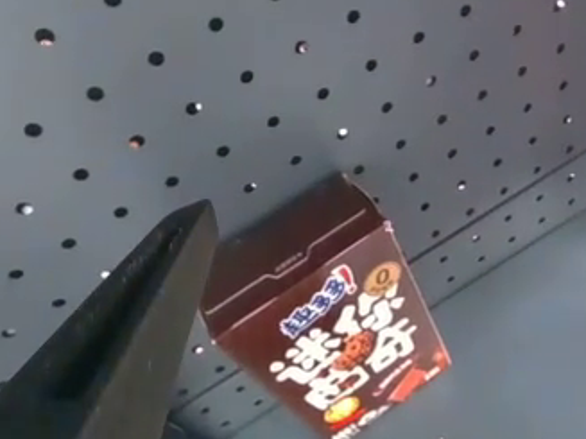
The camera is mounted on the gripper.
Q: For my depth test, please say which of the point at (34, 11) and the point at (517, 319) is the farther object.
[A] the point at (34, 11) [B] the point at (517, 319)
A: B
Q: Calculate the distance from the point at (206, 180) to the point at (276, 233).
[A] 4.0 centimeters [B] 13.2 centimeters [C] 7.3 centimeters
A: A
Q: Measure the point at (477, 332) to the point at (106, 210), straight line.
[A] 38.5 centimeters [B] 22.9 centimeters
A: B
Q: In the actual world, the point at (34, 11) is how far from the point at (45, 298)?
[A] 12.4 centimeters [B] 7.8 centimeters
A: A
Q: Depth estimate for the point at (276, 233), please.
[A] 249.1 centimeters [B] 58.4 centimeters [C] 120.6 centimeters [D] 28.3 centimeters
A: D
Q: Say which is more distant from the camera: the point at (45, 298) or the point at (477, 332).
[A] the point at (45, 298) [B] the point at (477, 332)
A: B
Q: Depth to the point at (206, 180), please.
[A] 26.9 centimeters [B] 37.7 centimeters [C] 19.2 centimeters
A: A
